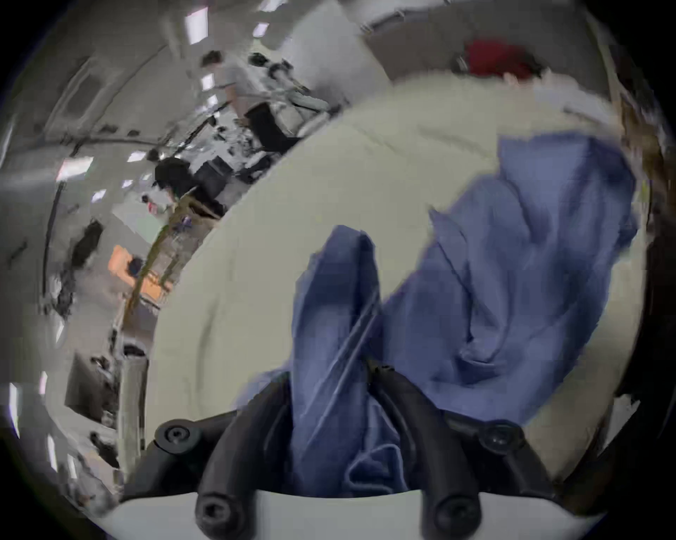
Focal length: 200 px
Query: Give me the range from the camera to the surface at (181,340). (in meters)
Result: 0.454 m
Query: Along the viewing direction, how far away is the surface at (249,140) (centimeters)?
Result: 366.5 cm
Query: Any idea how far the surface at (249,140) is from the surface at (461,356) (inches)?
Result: 201.9 in
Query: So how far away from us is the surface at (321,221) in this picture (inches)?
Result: 10.4 in
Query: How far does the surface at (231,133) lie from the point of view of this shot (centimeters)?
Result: 254.6 cm
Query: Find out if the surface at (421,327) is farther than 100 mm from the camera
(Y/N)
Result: N
